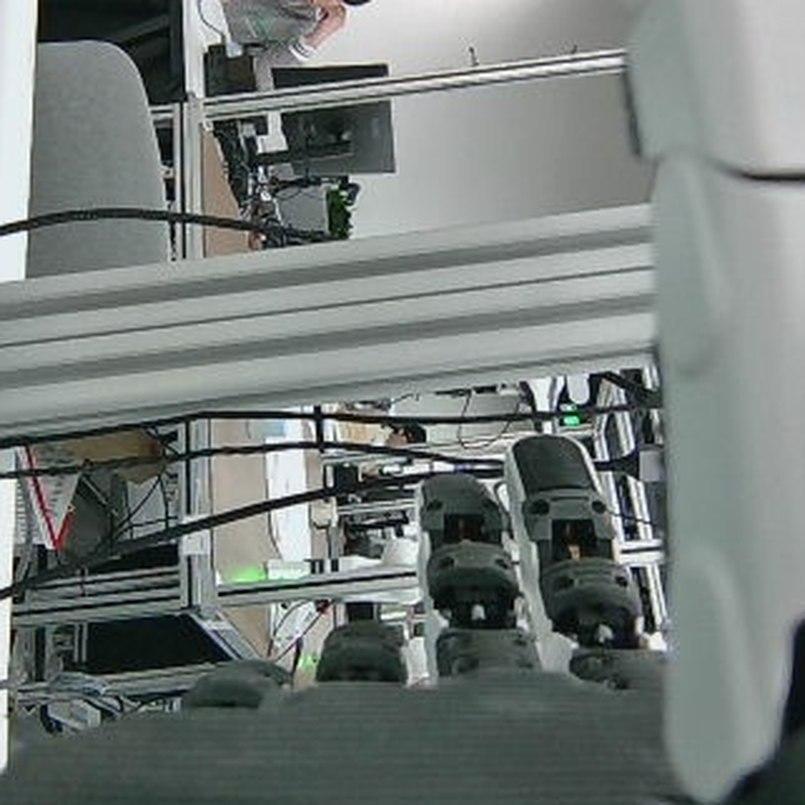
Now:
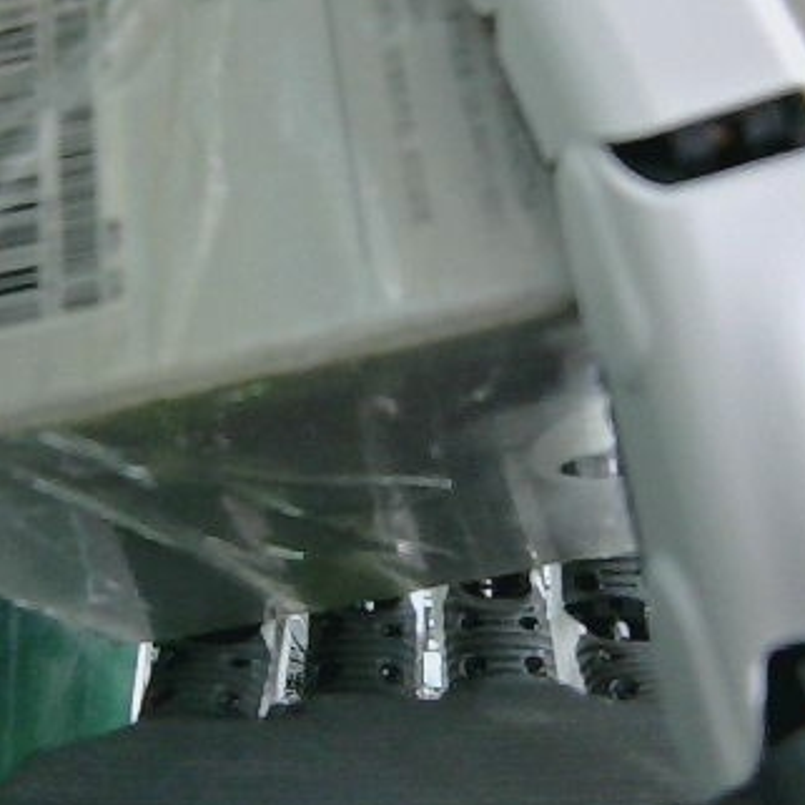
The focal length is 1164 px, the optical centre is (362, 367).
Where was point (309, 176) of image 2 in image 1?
out of view
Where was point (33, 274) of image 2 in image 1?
out of view
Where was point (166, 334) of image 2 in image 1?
out of view
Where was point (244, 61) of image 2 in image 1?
out of view
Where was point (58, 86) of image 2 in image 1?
out of view
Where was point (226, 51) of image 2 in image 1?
out of view
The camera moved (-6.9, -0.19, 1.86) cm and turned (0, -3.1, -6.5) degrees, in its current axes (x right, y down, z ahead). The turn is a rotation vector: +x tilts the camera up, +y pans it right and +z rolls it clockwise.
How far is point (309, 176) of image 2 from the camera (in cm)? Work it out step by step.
In image 1: out of view, so can't triangulate
Depth ~ 9.5 cm
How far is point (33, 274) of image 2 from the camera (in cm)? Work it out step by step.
In image 1: out of view, so can't triangulate
Depth ~ 9.6 cm
